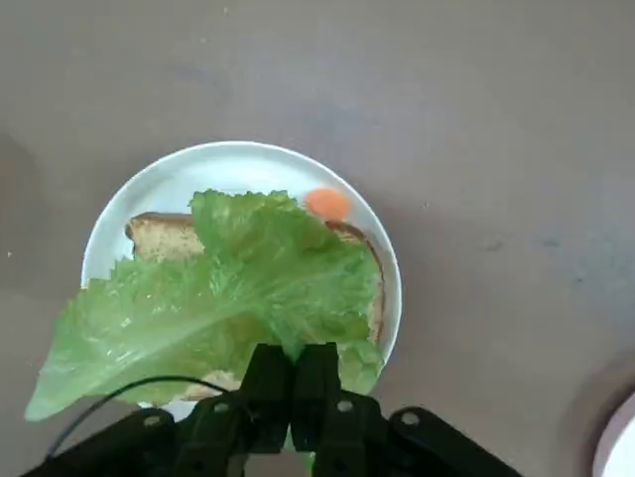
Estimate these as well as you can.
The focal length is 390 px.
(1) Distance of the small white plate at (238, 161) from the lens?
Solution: Approx. 215 mm
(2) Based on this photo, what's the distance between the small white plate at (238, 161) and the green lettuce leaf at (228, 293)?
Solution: Approx. 94 mm
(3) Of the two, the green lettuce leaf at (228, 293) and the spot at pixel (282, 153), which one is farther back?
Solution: The spot at pixel (282, 153)
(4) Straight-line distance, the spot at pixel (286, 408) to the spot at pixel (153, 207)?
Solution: Approx. 155 mm
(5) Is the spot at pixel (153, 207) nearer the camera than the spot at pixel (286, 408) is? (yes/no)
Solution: No
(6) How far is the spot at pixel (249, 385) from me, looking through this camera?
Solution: Approx. 113 mm
